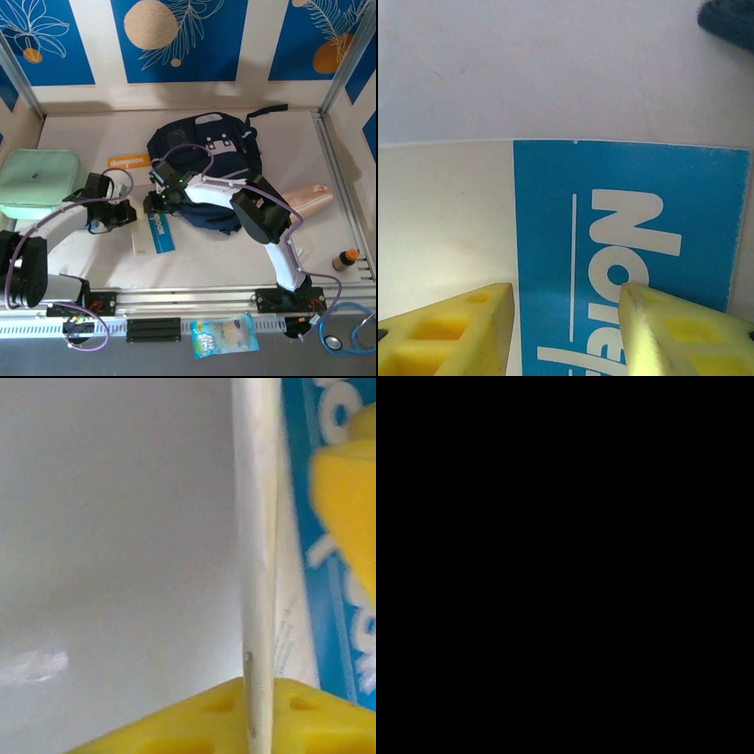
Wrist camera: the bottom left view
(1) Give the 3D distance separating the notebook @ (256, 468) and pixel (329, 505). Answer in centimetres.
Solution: ~4.6 centimetres
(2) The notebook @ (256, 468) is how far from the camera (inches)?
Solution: ~2.4 inches
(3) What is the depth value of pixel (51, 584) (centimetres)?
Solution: ~11.4 centimetres
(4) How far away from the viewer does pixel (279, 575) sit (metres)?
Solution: ~0.142 metres
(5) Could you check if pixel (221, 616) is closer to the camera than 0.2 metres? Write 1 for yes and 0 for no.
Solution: 1
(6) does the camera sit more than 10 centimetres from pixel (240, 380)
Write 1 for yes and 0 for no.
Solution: 0
